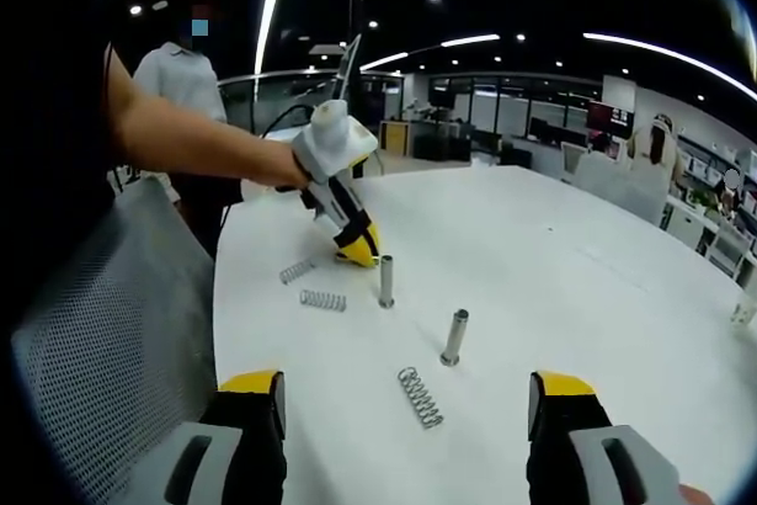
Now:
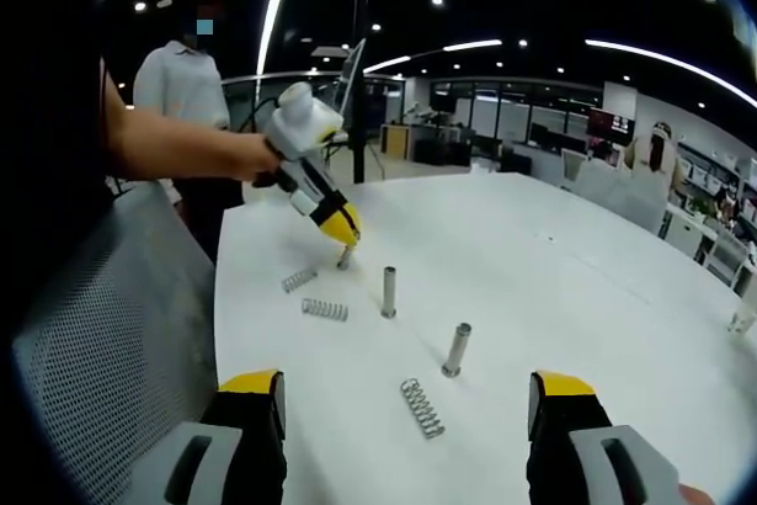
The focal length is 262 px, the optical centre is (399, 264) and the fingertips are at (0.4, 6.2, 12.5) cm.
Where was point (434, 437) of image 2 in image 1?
[432, 427]
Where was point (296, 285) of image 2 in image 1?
[293, 276]
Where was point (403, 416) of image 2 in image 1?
[400, 406]
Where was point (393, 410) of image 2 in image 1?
[391, 400]
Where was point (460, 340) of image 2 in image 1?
[458, 327]
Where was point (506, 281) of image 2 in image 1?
[505, 270]
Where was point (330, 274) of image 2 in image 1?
[328, 265]
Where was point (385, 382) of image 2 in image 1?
[383, 371]
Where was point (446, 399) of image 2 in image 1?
[444, 388]
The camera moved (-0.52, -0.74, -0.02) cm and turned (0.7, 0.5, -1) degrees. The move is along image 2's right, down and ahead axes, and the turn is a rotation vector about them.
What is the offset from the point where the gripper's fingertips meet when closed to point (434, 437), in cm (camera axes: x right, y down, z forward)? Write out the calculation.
In image 1: (432, 427)
Lens distortion: too large to triangulate
Depth: about 16.2 cm
Right of the camera: about 2.6 cm
Down from the camera: about 12.9 cm
Offset = (right, down, depth) - fingertips = (2.6, 12.9, 16.2) - (0.4, 6.2, 12.5) = (2.2, 6.7, 3.7) cm
Is that point where the fingertips would close? no
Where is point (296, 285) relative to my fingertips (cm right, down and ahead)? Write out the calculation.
In image 1: (293, 276)
Lens distortion: small
Without the rotation = (293, 276) rotated by (-0.7, -0.5, 1) degrees = (290, 277)
Disparity in y = 277 - 285 = -8 px, too small to triangulate
Depth: about 31.6 cm
Right of the camera: about -13.2 cm
Down from the camera: about 2.7 cm
Offset = (right, down, depth) - fingertips = (-13.2, 2.7, 31.6) - (0.4, 6.2, 12.5) = (-13.6, -3.5, 19.1) cm
Is that point where the fingertips would close? no
